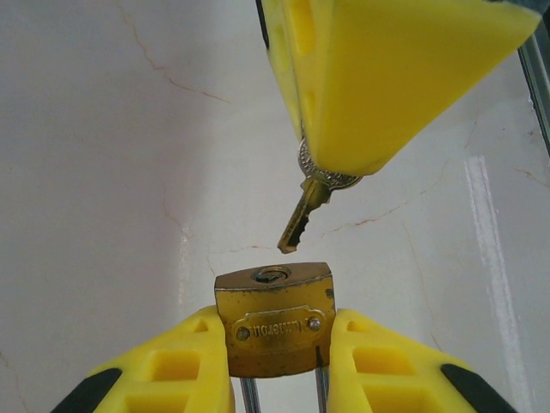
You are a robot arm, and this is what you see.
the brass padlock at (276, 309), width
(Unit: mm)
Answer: 27 mm
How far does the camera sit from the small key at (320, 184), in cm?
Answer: 7.9 cm
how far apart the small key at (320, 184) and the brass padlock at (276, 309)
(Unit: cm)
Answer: 3.1 cm
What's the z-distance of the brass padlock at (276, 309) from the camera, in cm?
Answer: 8.0 cm
